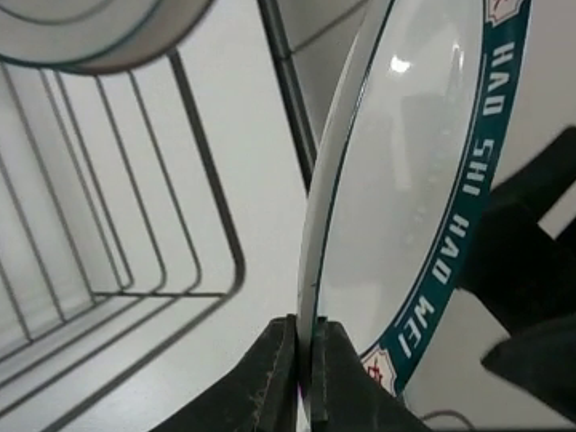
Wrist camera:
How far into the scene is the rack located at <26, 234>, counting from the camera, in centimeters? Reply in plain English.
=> The range from the camera to the rack located at <26, 234> is 44.4 centimetres.
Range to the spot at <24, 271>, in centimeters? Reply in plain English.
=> The depth of the spot at <24, 271> is 43.6 centimetres.
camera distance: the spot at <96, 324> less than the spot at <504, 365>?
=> No.
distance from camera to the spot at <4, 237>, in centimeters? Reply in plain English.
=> Seen from the camera, the spot at <4, 237> lies at a depth of 42.8 centimetres.
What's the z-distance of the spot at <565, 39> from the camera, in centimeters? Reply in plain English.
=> The z-distance from the camera to the spot at <565, 39> is 81.9 centimetres.
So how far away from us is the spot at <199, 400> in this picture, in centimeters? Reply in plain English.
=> The distance between the lens and the spot at <199, 400> is 9.2 centimetres.
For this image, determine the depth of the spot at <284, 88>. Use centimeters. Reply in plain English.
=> Relative to the camera, the spot at <284, 88> sits at a depth of 105.3 centimetres.
